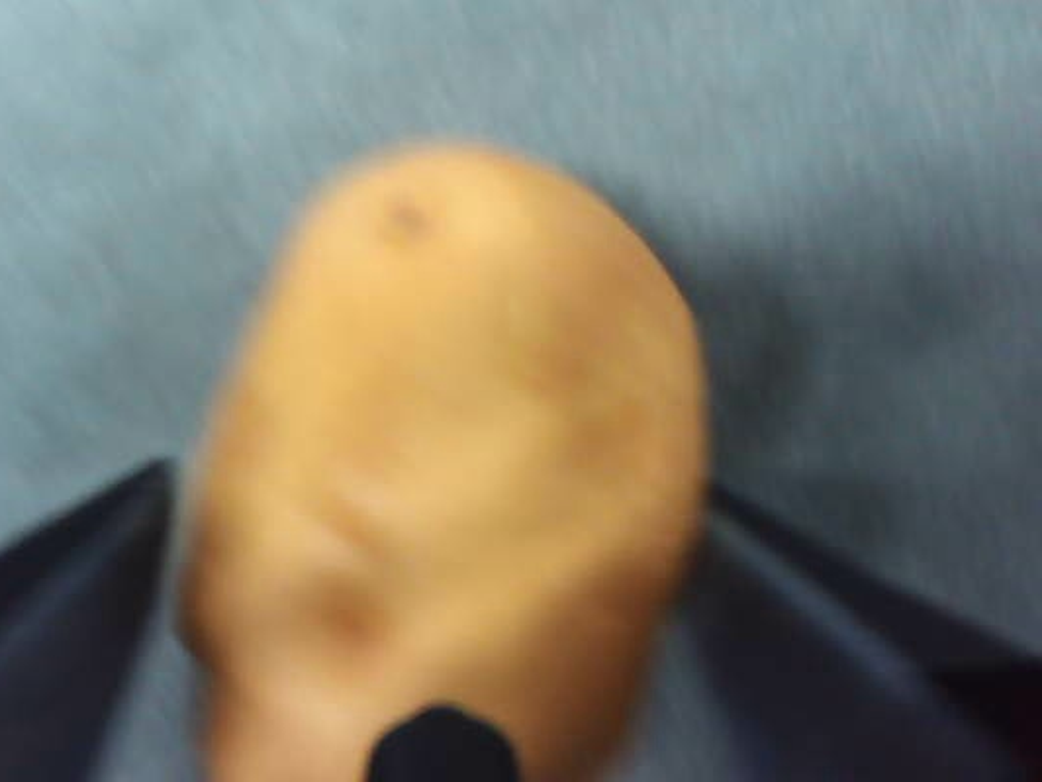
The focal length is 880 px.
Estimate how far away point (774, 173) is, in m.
0.15
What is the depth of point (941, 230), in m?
0.14
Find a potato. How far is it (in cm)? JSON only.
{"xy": [447, 498], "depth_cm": 9.1}
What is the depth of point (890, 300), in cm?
14.4
